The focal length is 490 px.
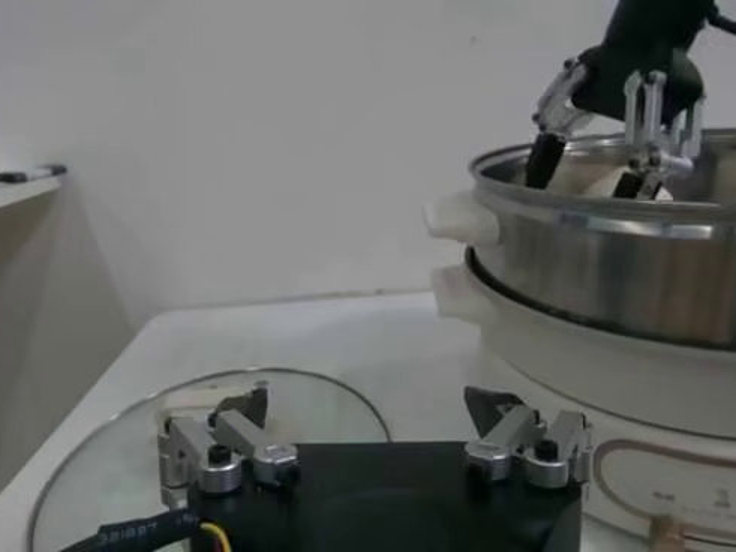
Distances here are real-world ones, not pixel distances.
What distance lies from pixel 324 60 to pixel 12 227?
48.2cm

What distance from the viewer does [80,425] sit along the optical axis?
1.507ft

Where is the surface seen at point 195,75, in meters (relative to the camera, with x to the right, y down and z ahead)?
(-0.212, -0.245, 0.592)

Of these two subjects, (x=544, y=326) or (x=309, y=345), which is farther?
(x=309, y=345)

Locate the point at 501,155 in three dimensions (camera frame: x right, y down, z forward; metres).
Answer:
(0.117, -0.106, 0.441)

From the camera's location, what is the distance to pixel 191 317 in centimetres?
67.2

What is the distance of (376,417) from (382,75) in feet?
1.313

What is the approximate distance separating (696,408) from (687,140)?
15.4 cm

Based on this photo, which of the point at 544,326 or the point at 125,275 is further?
the point at 125,275

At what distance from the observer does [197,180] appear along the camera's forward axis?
63.8cm

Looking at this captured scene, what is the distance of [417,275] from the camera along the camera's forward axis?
0.694 m

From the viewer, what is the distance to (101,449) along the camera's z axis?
0.420 meters

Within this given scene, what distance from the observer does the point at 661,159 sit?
29.6 centimetres

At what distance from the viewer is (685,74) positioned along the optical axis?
0.293m

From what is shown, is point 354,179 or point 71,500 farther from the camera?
point 354,179

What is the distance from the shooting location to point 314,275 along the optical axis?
2.266ft

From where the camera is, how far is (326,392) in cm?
48.2

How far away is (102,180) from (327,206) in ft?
0.987

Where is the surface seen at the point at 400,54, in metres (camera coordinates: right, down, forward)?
(0.038, -0.262, 0.589)

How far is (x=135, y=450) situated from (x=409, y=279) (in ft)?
1.347

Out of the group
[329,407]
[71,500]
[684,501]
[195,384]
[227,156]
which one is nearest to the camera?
[684,501]

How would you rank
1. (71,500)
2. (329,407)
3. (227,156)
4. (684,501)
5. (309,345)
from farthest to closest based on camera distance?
(227,156), (309,345), (329,407), (71,500), (684,501)

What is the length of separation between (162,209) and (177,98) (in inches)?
5.73
